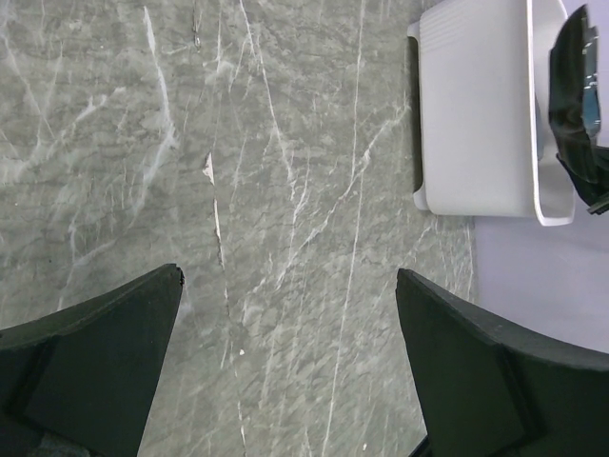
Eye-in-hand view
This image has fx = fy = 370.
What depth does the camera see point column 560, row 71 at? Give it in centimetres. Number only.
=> 43.4
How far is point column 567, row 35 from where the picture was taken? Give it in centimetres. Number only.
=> 42.6
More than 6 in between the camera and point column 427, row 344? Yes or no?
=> No
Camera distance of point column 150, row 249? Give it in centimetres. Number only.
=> 27.3
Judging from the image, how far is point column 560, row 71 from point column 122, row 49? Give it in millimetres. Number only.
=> 469
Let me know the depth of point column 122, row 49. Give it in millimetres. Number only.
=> 260
